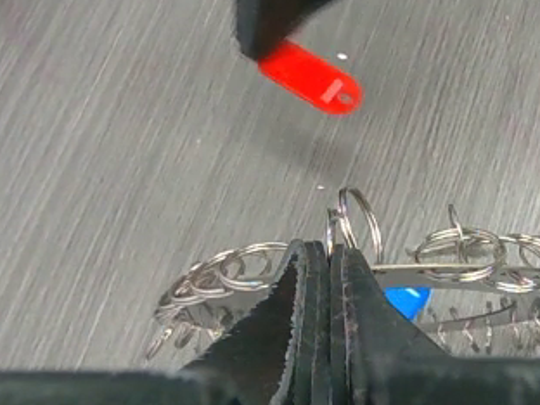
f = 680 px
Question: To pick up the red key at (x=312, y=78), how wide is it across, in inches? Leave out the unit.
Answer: 0.7

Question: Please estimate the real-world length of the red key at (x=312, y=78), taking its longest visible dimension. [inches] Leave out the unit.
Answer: 1.6

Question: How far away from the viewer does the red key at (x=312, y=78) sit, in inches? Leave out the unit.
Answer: 10.9

